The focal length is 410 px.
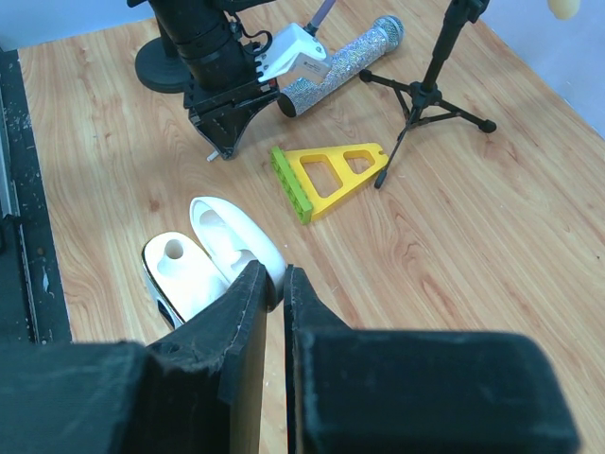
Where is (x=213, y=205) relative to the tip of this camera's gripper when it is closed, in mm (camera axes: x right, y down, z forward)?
(-23, -25, -1)

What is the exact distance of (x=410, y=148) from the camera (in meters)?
0.535

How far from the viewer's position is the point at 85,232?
0.450m

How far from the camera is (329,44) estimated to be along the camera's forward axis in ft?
2.050

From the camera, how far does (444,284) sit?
1.465ft

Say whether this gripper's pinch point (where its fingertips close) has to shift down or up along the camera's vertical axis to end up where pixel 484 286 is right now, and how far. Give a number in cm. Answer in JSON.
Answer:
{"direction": "down", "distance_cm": 4.7}

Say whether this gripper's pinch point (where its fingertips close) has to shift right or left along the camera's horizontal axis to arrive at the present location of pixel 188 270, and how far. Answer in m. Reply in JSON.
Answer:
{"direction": "left", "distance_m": 0.032}

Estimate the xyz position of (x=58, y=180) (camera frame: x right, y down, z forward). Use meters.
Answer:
(-0.296, -0.057, 0.481)

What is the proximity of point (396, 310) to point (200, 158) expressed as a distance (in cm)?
29.7

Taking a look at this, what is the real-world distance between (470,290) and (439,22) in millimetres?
465

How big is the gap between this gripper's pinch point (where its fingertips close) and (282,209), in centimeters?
33.3

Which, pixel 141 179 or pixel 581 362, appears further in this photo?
pixel 141 179

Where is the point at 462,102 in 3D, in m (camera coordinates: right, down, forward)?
(0.229, -0.178, 0.582)

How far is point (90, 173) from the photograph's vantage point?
19.24 inches

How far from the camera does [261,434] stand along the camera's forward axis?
0.365 metres

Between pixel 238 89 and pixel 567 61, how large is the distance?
1.563 ft

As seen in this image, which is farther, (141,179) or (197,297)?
(141,179)

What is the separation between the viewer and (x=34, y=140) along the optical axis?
20.04 inches

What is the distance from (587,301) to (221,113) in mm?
445

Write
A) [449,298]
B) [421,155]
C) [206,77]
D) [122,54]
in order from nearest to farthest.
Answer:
[206,77] < [449,298] < [421,155] < [122,54]

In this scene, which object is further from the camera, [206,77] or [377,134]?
[377,134]

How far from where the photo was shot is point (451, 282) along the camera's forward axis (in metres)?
0.448

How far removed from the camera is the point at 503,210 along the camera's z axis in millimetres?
496

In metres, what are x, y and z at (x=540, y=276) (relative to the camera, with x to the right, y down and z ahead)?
(0.266, 0.055, 0.457)

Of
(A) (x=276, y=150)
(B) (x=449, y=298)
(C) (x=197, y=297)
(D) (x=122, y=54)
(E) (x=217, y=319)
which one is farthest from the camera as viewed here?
(D) (x=122, y=54)

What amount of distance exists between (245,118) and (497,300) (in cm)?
33.9

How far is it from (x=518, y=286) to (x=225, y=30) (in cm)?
40.3
